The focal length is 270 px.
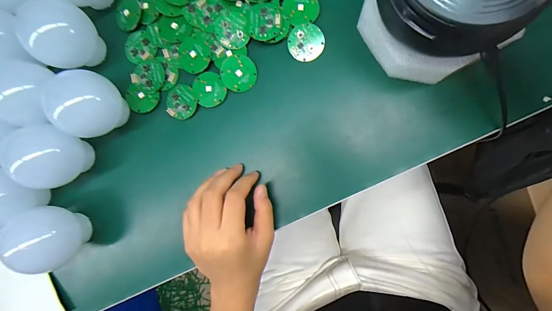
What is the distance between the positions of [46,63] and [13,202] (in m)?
0.133

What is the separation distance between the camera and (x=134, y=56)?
0.941 ft

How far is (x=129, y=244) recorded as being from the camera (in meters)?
0.301

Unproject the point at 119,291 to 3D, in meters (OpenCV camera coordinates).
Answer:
(-0.168, 0.146, 0.291)

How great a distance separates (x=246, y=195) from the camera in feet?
0.793

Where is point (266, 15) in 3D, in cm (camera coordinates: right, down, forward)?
(-0.9, -13.4, 26.1)

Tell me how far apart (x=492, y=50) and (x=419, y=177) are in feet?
0.860

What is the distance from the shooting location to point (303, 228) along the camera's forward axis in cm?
44.6

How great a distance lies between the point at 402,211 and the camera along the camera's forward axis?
41.7 cm

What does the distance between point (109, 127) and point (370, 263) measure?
395 mm

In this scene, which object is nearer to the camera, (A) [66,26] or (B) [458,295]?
(A) [66,26]

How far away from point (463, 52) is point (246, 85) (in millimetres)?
186

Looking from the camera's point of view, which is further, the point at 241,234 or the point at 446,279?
the point at 446,279

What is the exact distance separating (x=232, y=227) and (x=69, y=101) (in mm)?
180

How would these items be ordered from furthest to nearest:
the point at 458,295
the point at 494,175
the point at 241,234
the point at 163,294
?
the point at 163,294, the point at 494,175, the point at 458,295, the point at 241,234

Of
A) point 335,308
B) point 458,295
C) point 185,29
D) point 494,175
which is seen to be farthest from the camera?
point 494,175

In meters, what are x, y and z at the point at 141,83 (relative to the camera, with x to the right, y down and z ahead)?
(-0.140, -0.075, 0.281)

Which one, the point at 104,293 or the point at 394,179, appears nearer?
the point at 104,293

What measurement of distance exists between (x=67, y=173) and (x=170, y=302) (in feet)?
2.972

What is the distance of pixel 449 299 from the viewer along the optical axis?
0.383 m

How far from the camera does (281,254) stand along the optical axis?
41.8 centimetres

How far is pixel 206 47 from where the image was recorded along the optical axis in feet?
0.890

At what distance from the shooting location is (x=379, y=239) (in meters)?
0.425
